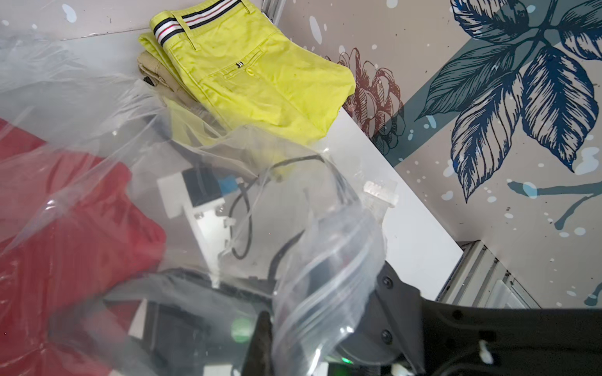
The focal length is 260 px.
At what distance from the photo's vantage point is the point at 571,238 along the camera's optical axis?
1.641 ft

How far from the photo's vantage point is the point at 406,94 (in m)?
0.570

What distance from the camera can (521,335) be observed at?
6.11 inches

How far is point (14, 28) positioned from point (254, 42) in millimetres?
395

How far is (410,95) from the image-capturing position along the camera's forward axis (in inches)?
22.31

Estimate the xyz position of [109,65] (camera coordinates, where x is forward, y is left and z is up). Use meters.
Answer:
(0.414, 0.335, 0.201)

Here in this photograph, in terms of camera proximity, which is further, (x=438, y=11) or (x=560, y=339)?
(x=438, y=11)

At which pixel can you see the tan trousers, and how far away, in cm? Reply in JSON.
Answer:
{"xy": [152, 73], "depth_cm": 35.6}

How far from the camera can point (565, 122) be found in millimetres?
437

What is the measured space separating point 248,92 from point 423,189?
0.472m

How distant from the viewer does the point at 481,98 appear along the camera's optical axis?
49.1cm

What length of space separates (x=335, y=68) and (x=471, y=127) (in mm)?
274

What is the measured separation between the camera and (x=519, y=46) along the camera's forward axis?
0.428 meters

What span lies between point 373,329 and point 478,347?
2.66 inches

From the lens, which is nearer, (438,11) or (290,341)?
(290,341)

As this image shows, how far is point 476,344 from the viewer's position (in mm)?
165

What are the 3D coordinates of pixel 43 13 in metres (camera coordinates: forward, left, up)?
(0.382, 0.434, 0.277)

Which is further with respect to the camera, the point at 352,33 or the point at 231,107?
the point at 352,33
